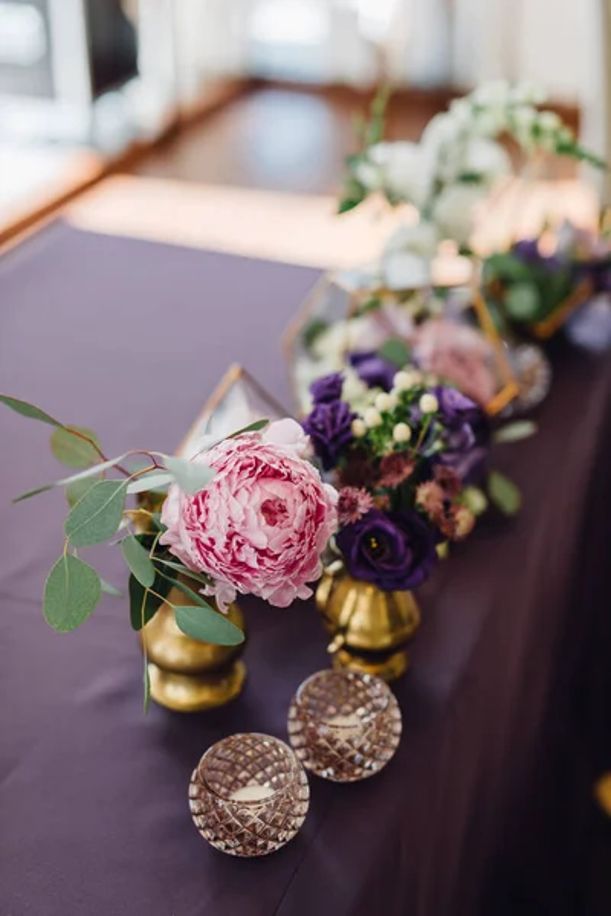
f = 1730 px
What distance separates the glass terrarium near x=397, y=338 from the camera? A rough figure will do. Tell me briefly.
153 cm or so.
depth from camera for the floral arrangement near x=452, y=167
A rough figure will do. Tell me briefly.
Roughly 161 cm.
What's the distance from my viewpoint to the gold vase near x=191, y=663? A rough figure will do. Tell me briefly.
Looks like 122 cm.
